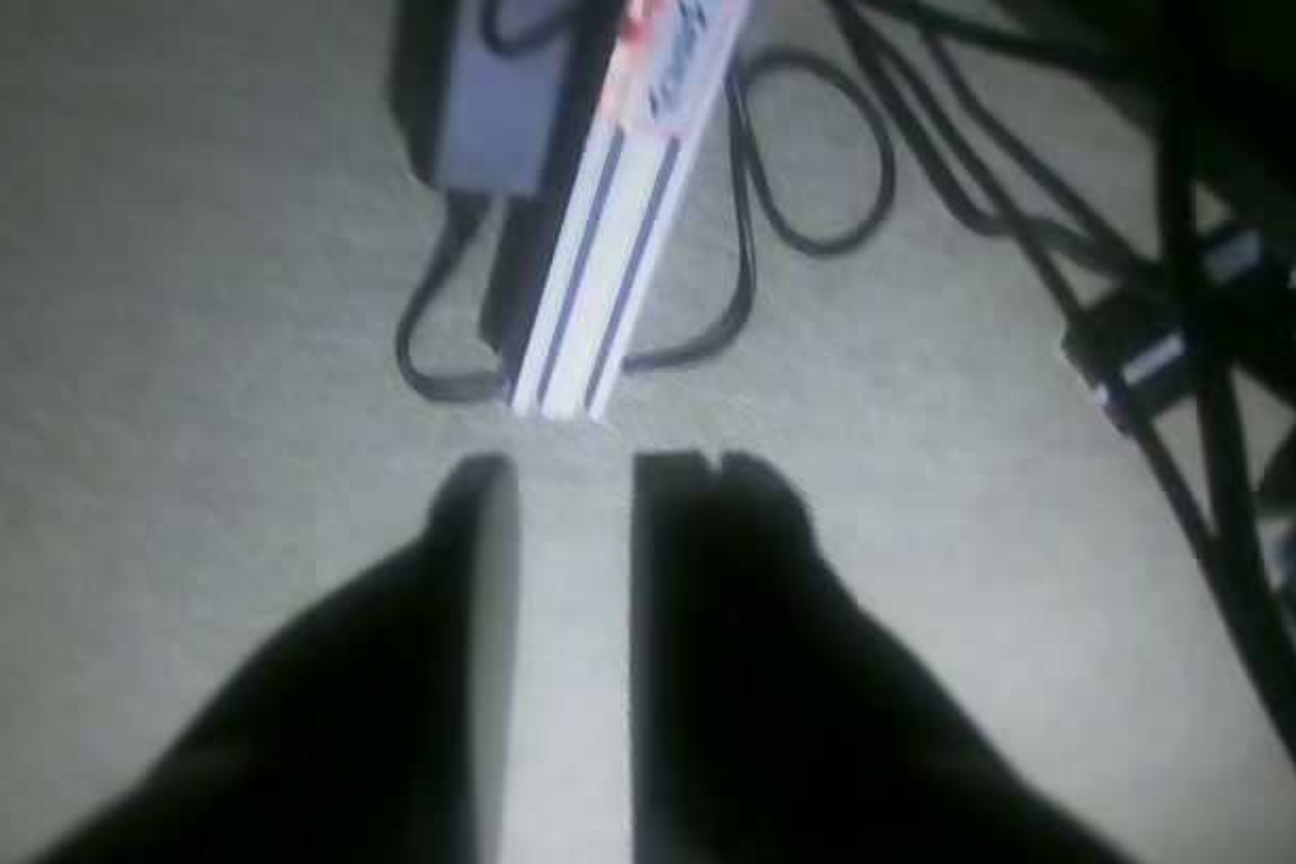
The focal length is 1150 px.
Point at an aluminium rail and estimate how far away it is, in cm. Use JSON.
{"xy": [630, 172], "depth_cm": 57.5}
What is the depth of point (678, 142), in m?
0.569
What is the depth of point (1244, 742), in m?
1.169
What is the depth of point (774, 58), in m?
0.608
